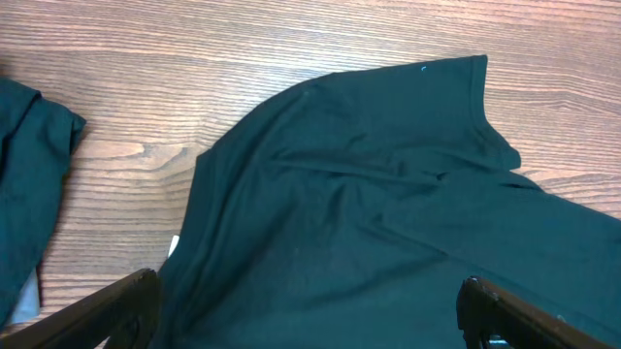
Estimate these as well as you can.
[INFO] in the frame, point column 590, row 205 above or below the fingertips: above
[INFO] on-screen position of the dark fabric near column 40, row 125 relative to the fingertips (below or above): above
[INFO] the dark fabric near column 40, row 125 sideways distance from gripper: left 20 centimeters
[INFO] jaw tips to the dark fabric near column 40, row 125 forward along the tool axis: 15 centimeters
